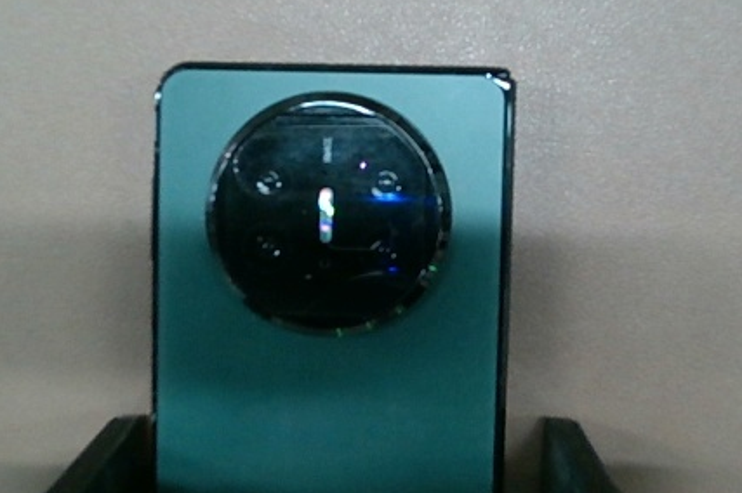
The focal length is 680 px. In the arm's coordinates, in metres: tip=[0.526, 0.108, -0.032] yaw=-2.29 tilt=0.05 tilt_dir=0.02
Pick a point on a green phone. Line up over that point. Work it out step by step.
Green phone: pixel (331, 452)
Going straight down, the gripper lands at: (345, 435)
Offset right in the picture ≈ 0.002 m
Offset up in the picture ≈ 0.012 m (measured in the arm's xy plane; from this camera angle, the point appears below the landing spot)
Picture right, in the arm's axes = (cos(yaw), sin(yaw)) = (cos(-2.29), sin(-2.29)) = (-0.659, -0.752)
Picture up, in the arm's axes = (-sin(yaw), cos(yaw)) = (0.752, -0.659)
Move = offset right × picture right + offset up × picture up = 0.002 × (-0.659, -0.752) + 0.012 × (0.752, -0.659) = (0.008, -0.009) m
Goal = tip + move = (0.526, 0.108) + (0.008, -0.009) = (0.534, 0.099) m
Length of the move = √(0.008² + (-0.009)²) = 0.012 m
Lined up before the move (within 0.02 m)? 0.012 < 0.02, so yes
